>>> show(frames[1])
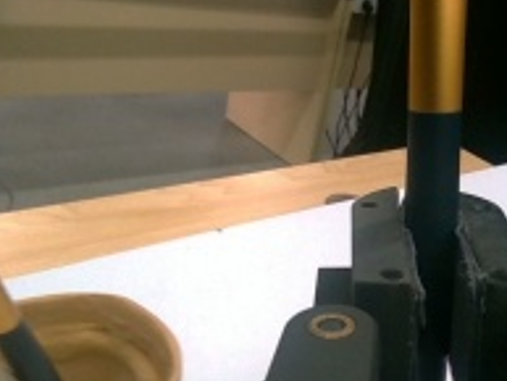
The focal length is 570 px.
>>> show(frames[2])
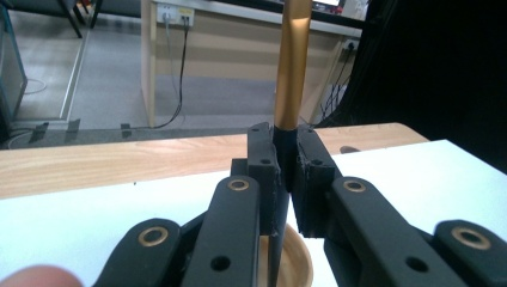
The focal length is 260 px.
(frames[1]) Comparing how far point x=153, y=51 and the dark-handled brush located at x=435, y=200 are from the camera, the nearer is the dark-handled brush located at x=435, y=200.
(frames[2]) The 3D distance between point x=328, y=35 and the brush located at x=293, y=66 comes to 174 cm.
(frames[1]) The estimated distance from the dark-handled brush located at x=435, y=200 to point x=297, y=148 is 204 cm.
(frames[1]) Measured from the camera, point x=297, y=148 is 211 cm away.
